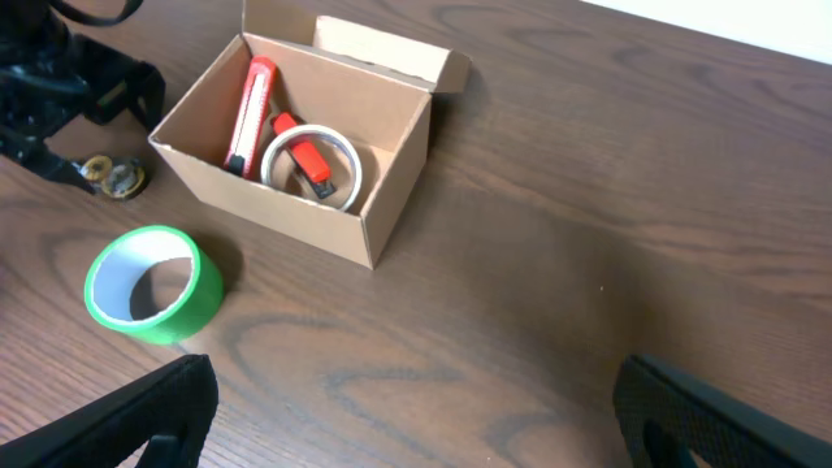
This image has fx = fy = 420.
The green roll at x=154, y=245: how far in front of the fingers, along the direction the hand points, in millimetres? 256 millimetres.
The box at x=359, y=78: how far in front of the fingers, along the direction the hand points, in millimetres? 331 millimetres.
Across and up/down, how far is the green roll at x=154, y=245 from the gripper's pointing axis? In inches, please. 9.0 inches left; 3.6 inches down.
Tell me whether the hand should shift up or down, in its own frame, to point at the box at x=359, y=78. Up.
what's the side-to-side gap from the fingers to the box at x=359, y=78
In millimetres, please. 50 millimetres left.
